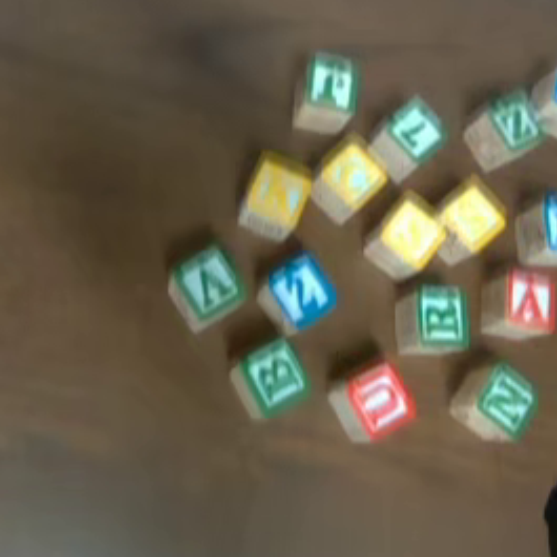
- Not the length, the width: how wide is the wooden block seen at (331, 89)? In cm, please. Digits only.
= 3.4
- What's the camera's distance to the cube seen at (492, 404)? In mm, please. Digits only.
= 366
